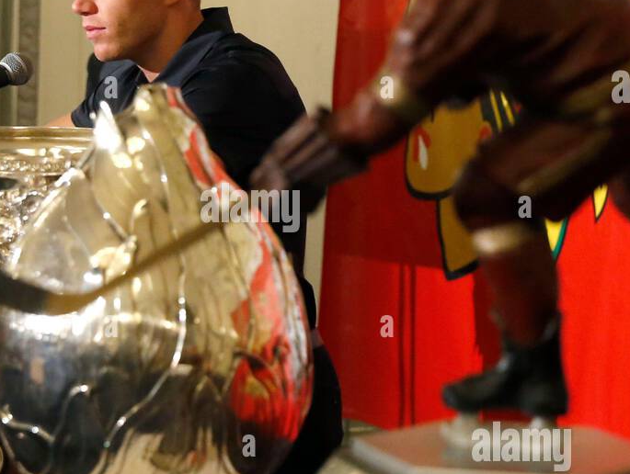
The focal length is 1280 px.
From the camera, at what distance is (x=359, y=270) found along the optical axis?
3.61m

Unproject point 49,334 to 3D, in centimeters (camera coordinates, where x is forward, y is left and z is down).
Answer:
(68, 14, 5)

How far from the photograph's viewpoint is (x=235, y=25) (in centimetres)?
421

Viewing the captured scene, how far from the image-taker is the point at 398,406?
11.1 feet

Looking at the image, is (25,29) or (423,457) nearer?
(423,457)

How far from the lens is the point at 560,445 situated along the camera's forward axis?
652 millimetres

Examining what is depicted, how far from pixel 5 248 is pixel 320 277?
107 inches

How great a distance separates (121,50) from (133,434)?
1135 mm

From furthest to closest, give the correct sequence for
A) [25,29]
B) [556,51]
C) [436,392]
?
[25,29]
[436,392]
[556,51]

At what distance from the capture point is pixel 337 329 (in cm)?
377

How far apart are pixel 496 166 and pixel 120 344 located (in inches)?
9.0

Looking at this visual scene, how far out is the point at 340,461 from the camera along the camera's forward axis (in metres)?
0.67

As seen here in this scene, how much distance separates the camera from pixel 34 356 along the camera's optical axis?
69 centimetres

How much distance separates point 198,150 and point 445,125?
234 cm

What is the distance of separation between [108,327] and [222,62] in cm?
104

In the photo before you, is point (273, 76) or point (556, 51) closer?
point (556, 51)

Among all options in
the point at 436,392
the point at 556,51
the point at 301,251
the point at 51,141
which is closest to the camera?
the point at 556,51

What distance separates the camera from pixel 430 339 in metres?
3.20

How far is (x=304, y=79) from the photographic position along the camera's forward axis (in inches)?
151

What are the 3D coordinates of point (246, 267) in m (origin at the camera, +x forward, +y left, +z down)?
(0.72, 0.04, 0.02)

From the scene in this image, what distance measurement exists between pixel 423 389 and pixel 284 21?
1.29 m

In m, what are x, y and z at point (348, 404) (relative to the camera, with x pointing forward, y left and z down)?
(3.63, -0.09, 0.48)

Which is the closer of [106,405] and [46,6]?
[106,405]
